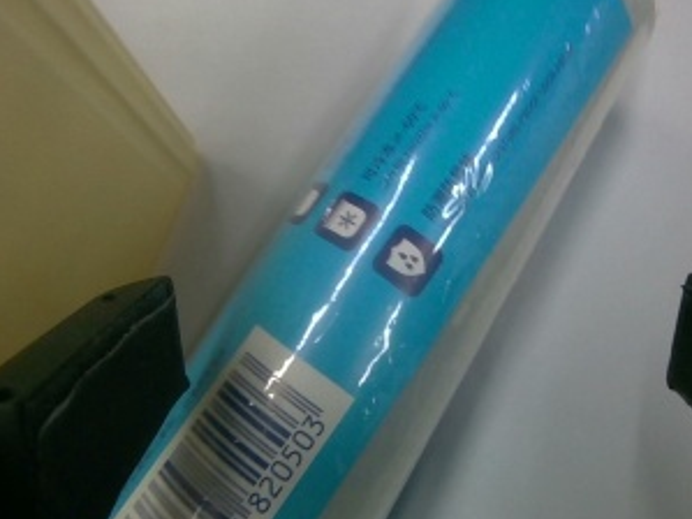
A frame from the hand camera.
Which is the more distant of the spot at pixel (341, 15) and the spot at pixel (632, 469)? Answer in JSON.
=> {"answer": "spot at pixel (341, 15)"}
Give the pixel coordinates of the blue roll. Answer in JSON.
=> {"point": [394, 260]}
